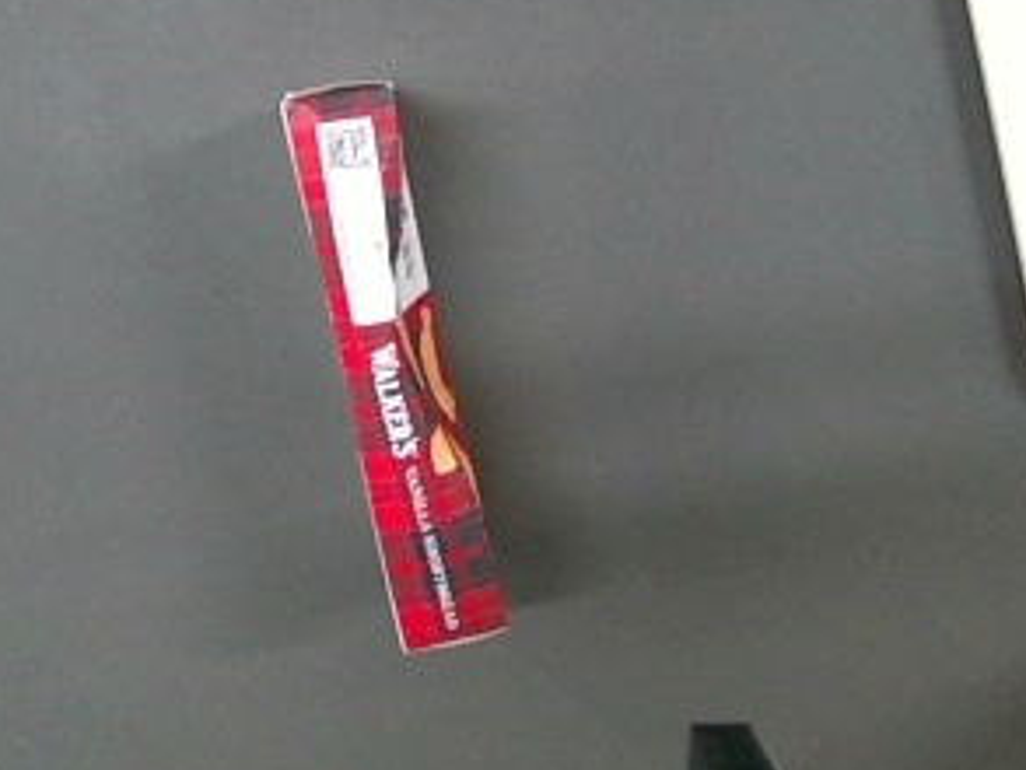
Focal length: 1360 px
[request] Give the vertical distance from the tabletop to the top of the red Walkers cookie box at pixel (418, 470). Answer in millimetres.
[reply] 103 millimeters
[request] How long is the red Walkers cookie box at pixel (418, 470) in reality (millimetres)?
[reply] 212 millimeters
